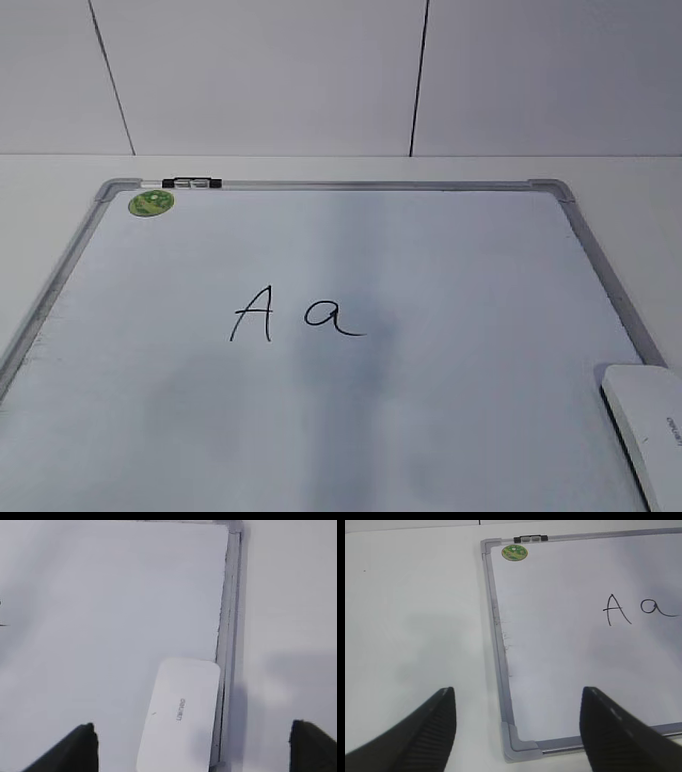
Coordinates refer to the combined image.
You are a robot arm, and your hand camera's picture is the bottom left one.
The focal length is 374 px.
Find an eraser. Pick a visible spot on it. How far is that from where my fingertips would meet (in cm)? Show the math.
Where the fingertips would meet: at (192, 745), depth ≈ 12.1 cm
Eraser: at (180, 722), depth ≈ 33.2 cm
Forward = object depth - fingertip depth = 33.2 - 12.1 = 21.1 cm
Right of the fingertips ≈ -1.3 cm
Down from the fingertips ≈ 2.4 cm
Straight-line distance = √(forward² + right² + down²) = √(21.1² + (-1.3)² + 2.4²) = 21.3 cm
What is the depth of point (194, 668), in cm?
37.2
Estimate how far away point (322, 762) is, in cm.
9.3
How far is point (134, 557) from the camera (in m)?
0.534
